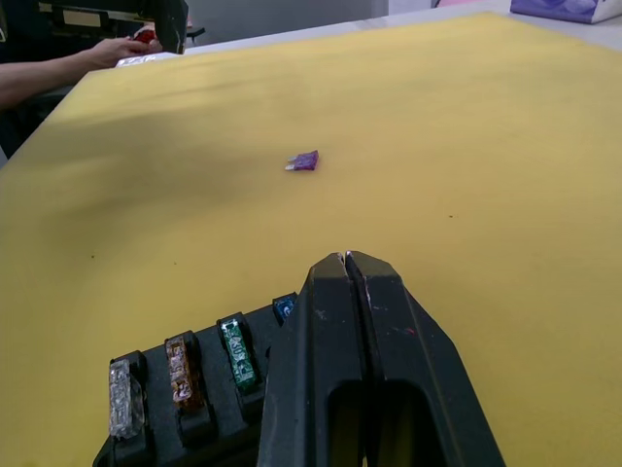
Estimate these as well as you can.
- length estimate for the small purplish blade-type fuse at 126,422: 2.1 cm.
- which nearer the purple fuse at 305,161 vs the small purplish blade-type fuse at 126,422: The small purplish blade-type fuse.
